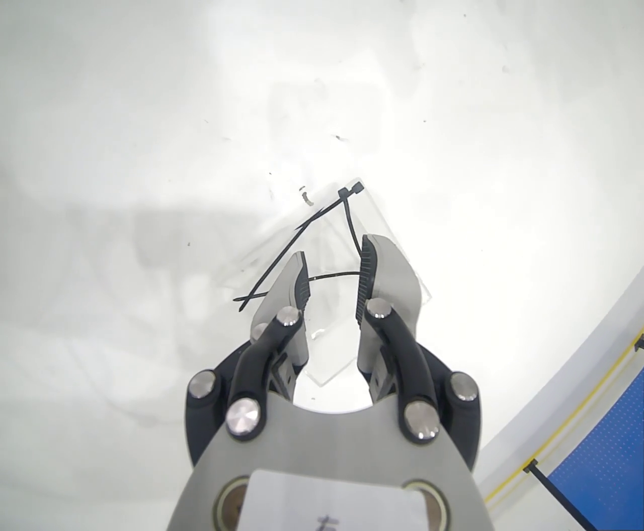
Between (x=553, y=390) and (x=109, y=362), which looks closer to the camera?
(x=109, y=362)

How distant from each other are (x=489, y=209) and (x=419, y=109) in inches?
4.11

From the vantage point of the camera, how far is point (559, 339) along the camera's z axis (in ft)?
0.892

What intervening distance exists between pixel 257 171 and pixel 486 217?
0.624ft

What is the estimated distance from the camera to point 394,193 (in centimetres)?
17.7

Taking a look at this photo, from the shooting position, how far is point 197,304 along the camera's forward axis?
16.5cm

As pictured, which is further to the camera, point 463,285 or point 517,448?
point 517,448

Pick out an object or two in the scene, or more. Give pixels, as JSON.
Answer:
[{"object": "clear plate", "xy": [372, 216]}, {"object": "zip tie", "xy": [322, 212]}]

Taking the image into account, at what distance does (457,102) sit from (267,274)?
0.186 m

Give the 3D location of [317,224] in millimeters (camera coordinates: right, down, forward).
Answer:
(-5, -19, 169)

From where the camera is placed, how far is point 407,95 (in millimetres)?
160

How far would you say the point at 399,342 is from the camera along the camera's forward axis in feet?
0.221

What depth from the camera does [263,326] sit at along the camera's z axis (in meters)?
0.076

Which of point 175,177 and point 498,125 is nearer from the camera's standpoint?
point 175,177

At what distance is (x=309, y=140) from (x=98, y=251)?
0.502 ft

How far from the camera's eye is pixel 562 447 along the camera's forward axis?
1.785m

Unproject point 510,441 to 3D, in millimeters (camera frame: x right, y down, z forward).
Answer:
(1413, 1470, 1660)

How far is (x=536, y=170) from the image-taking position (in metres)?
0.202
